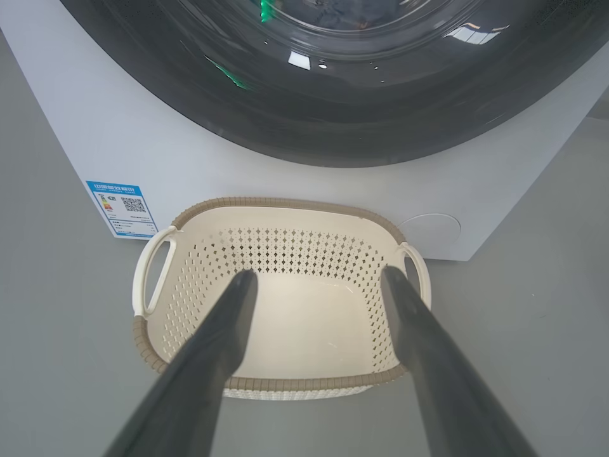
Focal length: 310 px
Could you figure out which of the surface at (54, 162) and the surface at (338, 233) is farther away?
the surface at (54, 162)
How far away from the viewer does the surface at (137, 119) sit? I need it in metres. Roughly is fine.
approximately 0.32 metres
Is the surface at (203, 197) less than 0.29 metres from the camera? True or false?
false
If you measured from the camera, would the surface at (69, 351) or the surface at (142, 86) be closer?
the surface at (142, 86)
